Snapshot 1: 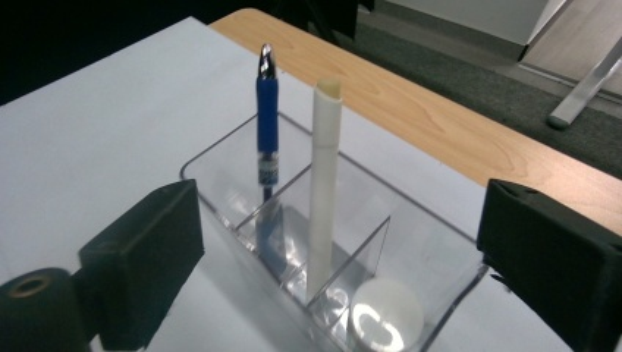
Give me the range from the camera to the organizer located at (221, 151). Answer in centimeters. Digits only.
16.4
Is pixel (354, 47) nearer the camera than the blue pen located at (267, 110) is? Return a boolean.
False
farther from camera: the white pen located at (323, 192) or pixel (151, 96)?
pixel (151, 96)
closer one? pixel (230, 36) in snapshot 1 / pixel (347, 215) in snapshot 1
pixel (347, 215) in snapshot 1
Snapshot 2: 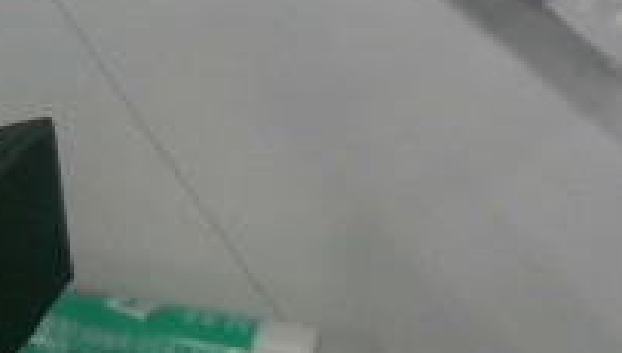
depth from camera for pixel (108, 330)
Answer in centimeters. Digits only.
16.7
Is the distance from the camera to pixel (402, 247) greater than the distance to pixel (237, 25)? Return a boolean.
False
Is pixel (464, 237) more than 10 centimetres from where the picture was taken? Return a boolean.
True
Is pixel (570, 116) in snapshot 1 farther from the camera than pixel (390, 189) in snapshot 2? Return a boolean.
True
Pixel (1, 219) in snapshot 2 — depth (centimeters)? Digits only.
7.6
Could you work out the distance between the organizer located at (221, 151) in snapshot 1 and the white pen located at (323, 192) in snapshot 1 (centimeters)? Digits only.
5.7
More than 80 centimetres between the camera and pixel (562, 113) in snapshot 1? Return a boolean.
True
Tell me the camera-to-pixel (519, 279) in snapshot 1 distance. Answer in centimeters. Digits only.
7.8
